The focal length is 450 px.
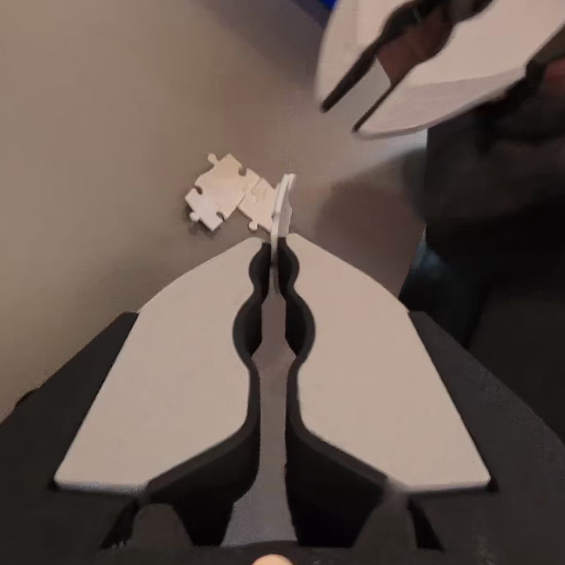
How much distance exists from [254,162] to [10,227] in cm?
15.1

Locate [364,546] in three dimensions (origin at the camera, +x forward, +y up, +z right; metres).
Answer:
(0.056, -0.033, 0.010)

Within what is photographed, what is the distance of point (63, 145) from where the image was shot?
24.2 cm

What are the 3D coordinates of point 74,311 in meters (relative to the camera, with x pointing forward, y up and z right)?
(0.214, -0.013, -0.100)

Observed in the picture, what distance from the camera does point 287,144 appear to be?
1.043ft

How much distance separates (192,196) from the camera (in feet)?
0.852

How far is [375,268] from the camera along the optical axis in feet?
1.028

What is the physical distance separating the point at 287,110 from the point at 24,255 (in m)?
0.209

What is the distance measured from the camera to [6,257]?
0.209 m

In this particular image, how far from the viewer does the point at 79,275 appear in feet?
0.725

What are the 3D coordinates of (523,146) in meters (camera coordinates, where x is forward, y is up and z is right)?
(0.261, 0.080, 0.141)

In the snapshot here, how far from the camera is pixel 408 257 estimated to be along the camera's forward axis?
333 mm

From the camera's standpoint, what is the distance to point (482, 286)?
32.9 centimetres

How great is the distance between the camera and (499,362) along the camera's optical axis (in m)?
0.275
